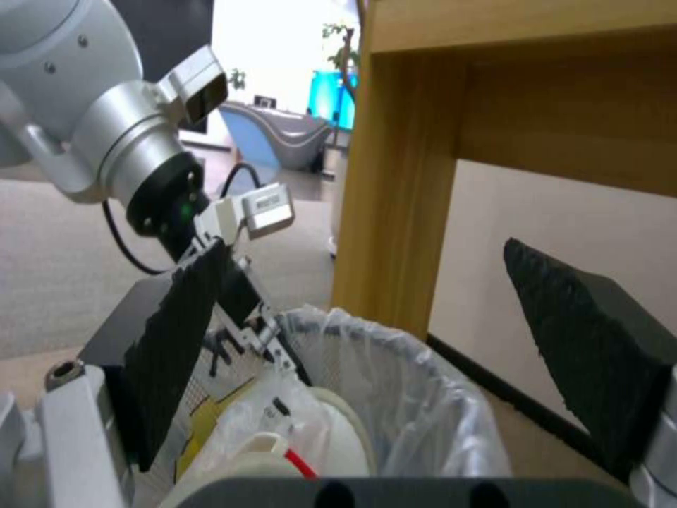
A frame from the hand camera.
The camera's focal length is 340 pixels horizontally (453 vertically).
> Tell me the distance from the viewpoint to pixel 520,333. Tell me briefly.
From the lens, pixel 520,333 is about 116.6 cm away.
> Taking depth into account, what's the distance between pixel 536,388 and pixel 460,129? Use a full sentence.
The real-world distance between pixel 536,388 and pixel 460,129 is approximately 70.4 cm.
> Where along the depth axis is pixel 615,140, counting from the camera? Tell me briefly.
The depth of pixel 615,140 is 72.9 cm.
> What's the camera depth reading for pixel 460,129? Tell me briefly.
Measured from the camera, pixel 460,129 is 96.4 cm away.
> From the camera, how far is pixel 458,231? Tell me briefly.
The depth of pixel 458,231 is 132.6 cm.
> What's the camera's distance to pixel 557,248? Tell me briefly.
Pixel 557,248 appears at a camera distance of 106.8 cm.
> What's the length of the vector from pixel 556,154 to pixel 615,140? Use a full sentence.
In the real scene, pixel 556,154 and pixel 615,140 are separated by 12.1 cm, point to point.
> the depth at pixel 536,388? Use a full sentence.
Seen from the camera, pixel 536,388 lies at a depth of 113.5 cm.
